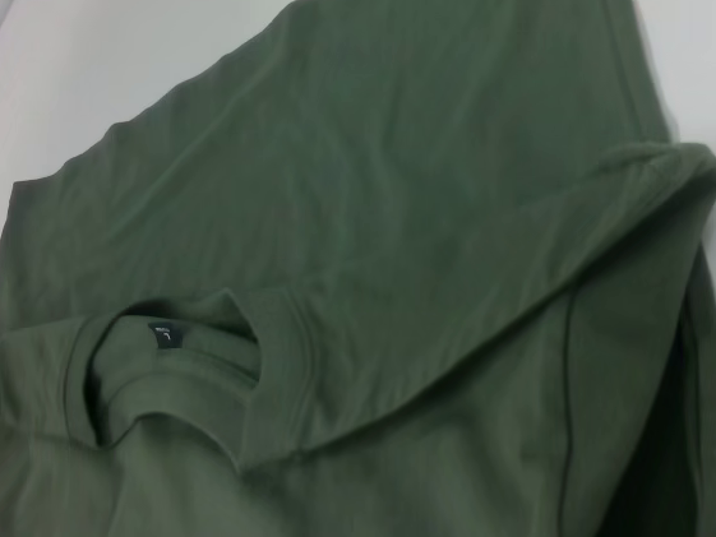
Estimate the camera's range to the shirt at (365, 241). Answer in a sentence.
=> The shirt at (365, 241) appears at a camera distance of 35.1 centimeters.
Which is farther out, the spot at pixel (396, 32) or the spot at pixel (636, 80)? Answer in a sentence.
=> Checking the spot at pixel (396, 32) against the spot at pixel (636, 80), the farther from the camera turns out to be the spot at pixel (396, 32).
Is the spot at pixel (121, 430) more remote from the camera than the spot at pixel (240, 61)? Reply YES or NO.
=> NO
